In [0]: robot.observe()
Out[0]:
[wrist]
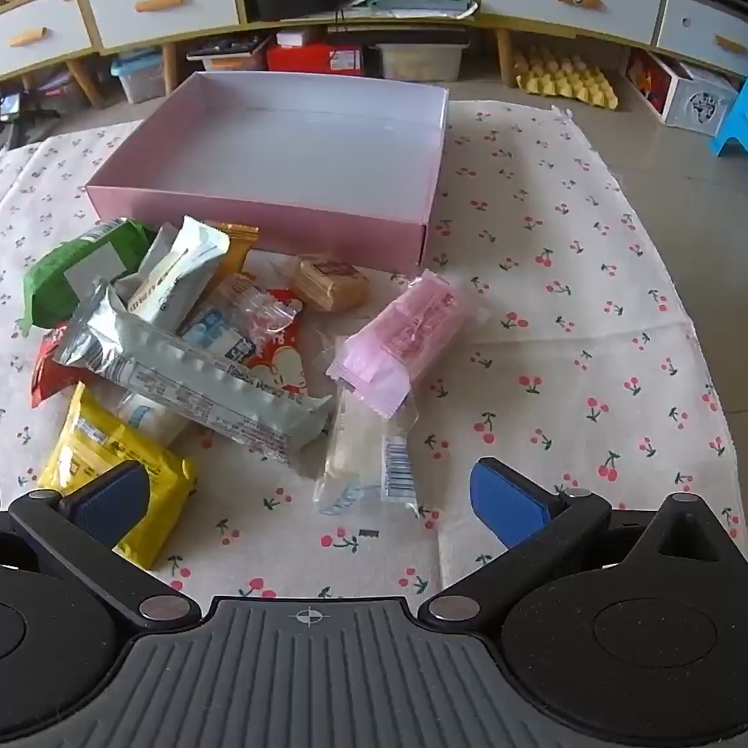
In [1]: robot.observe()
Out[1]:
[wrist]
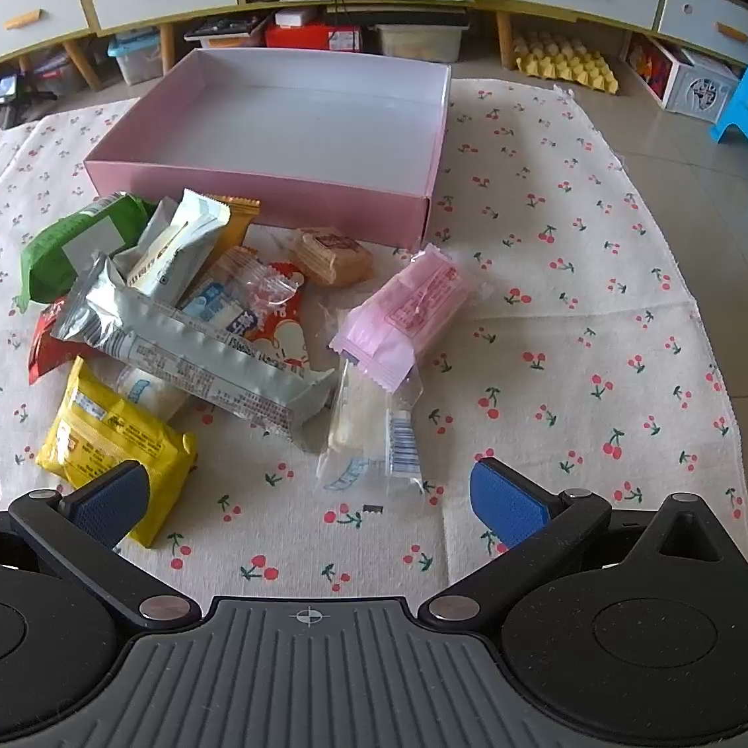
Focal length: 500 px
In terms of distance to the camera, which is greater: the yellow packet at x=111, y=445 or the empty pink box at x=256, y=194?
empty pink box
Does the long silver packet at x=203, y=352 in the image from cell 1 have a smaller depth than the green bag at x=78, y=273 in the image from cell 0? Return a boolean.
true
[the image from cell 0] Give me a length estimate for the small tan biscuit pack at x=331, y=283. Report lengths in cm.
5.1
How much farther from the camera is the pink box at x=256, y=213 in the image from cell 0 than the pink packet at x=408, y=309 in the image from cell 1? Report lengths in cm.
6.5
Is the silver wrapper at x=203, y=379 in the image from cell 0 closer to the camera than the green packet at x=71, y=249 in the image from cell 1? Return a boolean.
true
